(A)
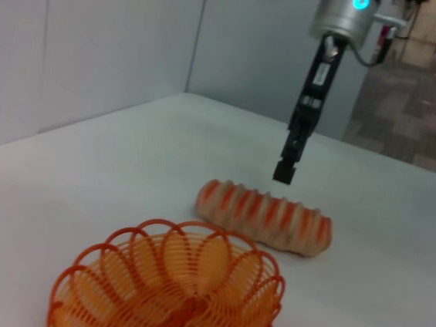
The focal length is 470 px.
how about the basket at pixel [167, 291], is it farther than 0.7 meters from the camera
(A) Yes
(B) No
B
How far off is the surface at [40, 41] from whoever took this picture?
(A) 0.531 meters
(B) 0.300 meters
A
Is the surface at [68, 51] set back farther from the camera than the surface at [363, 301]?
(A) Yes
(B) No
A
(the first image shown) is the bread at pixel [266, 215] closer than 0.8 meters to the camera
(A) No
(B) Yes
B
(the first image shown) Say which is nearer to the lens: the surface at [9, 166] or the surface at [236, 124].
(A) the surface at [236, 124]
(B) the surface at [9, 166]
B
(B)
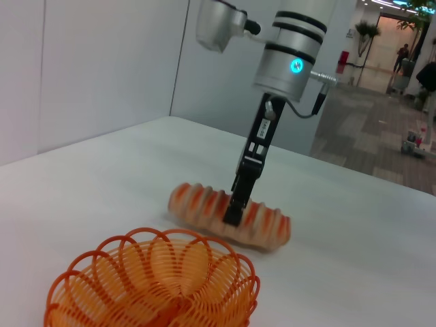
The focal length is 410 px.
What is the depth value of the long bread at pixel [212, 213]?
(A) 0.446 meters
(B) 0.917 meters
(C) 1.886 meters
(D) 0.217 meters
A
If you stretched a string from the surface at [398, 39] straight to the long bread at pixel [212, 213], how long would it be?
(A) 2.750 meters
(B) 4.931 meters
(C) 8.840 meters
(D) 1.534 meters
B
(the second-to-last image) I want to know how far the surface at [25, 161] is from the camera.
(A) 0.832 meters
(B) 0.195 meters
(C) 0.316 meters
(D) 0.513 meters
D
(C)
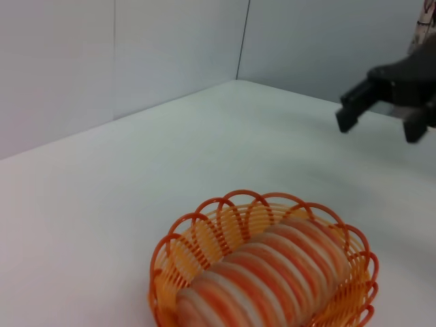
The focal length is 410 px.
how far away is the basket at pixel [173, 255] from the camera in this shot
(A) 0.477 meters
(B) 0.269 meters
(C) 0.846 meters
B
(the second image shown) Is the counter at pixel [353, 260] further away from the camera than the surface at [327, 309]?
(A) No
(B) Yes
B
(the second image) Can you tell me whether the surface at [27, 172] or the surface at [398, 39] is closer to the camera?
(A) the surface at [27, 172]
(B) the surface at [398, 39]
A
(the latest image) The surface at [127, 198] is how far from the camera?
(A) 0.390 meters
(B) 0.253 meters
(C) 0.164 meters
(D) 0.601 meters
A
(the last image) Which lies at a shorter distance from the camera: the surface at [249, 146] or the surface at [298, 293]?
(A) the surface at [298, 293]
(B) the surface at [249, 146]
A
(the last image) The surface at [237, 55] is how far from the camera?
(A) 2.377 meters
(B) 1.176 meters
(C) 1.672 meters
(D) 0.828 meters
D
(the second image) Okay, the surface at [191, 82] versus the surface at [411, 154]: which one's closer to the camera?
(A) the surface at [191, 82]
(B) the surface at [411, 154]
A
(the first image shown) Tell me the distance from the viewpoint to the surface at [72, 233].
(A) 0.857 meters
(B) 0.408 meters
B
